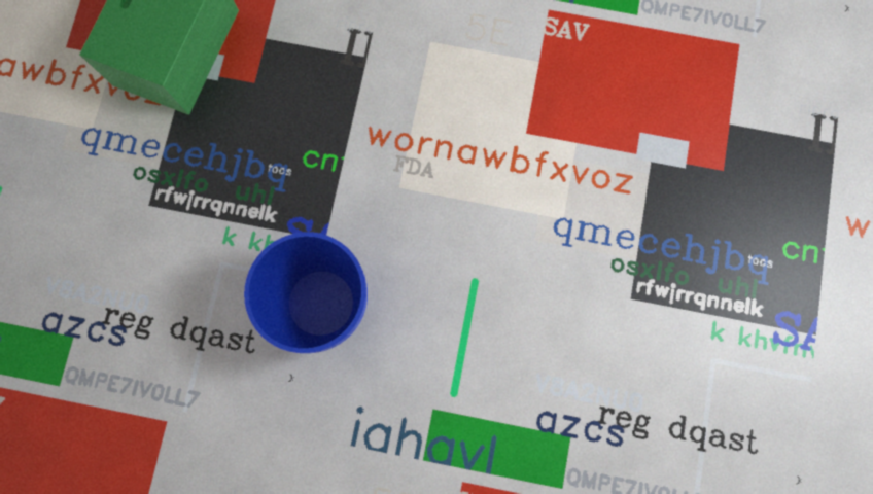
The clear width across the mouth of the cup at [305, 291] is 6.5 cm.
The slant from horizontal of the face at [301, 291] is 0°.
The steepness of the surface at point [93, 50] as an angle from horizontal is 0°.
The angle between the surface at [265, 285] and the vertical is 9°.
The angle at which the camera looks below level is 79°.
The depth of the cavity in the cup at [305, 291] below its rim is 5.9 cm.
